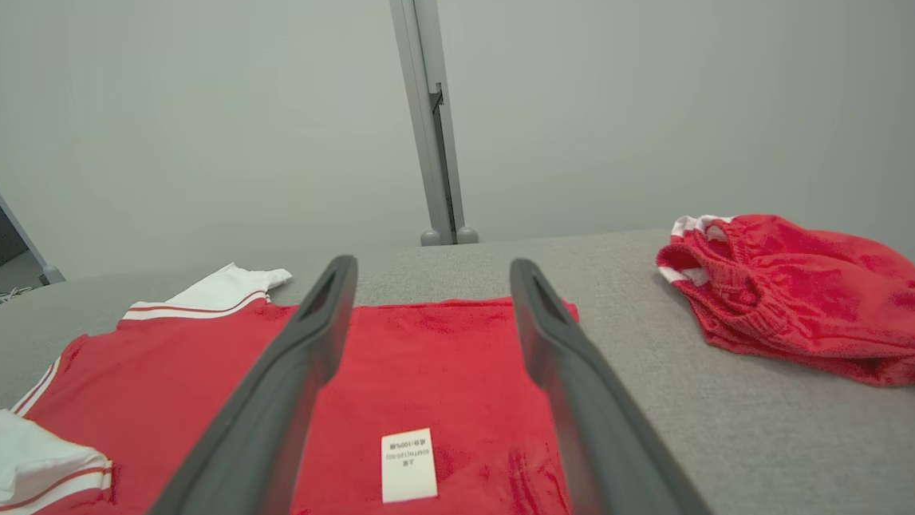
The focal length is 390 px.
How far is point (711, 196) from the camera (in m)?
0.650
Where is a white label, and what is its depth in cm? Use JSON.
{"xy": [407, 449], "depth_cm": 19.3}
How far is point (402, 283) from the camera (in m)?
0.376
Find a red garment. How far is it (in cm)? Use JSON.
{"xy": [808, 297], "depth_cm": 24.4}
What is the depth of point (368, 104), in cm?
65.2
